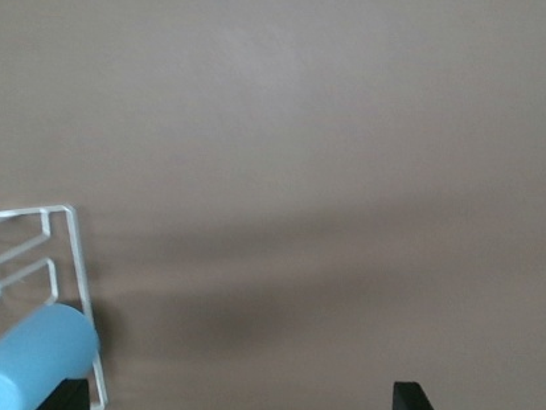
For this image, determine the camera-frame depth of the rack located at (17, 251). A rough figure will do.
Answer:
Depth: 0.54 m.
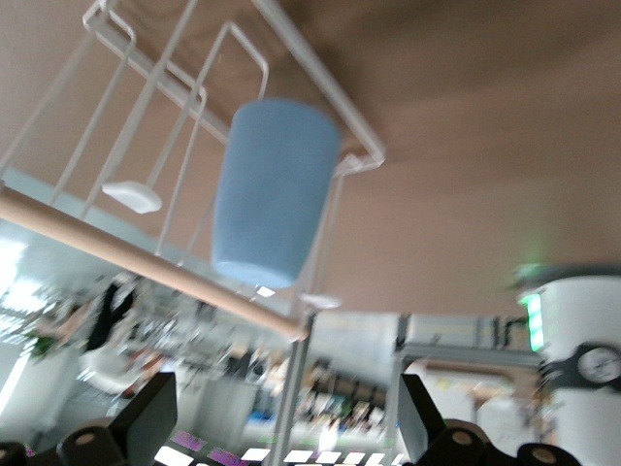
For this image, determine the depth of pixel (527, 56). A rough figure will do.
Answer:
Depth: 0.23 m.
